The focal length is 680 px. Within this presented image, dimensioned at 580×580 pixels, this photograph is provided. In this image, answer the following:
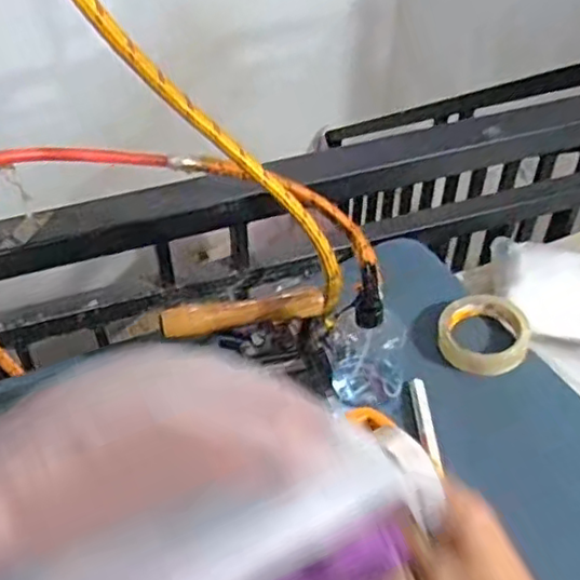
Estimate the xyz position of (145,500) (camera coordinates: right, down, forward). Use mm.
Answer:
(-68, 99, 316)

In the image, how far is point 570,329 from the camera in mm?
893

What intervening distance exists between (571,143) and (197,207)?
0.897 metres

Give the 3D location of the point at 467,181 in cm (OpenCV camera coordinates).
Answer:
(41.9, -25.6, 166.9)

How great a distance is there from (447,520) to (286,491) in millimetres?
97

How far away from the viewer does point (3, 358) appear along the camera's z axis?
0.765 m

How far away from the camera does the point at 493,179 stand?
5.244 ft

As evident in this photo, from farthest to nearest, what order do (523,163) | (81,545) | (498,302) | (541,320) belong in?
(523,163) > (541,320) > (498,302) > (81,545)

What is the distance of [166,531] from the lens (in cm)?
31.5

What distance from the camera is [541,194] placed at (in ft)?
4.883

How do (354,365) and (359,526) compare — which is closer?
(359,526)

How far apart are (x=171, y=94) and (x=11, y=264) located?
34.3 cm

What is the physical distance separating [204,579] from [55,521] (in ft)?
0.243

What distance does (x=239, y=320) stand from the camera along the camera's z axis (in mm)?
718

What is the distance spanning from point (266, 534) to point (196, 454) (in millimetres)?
50

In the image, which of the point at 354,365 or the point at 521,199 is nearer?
the point at 354,365

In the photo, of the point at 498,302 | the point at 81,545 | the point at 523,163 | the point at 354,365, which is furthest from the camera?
the point at 523,163

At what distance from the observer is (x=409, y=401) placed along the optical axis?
748 mm

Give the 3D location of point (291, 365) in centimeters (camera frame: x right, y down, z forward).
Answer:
(0.1, 8.4, 75.7)

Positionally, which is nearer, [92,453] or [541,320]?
[92,453]

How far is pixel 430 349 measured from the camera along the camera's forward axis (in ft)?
2.625

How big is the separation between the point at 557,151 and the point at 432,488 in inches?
47.20

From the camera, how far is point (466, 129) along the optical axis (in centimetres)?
164.4
